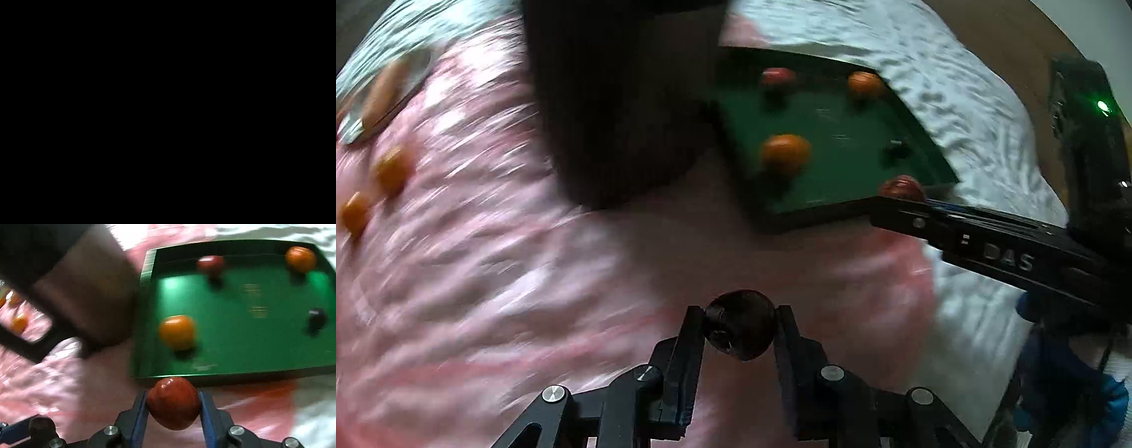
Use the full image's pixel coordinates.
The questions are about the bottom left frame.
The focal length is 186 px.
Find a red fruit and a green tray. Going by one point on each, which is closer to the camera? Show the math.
Red fruit: pixel (173, 406), depth ≈ 10.0 cm
Green tray: pixel (148, 271), depth ≈ 25.6 cm
Compare the depths: 10.0 < 25.6
Closer: red fruit
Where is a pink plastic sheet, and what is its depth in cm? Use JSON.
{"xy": [36, 386], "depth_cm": 22.8}
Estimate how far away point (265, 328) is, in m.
0.206
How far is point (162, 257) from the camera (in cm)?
29.0
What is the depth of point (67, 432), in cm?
18.3
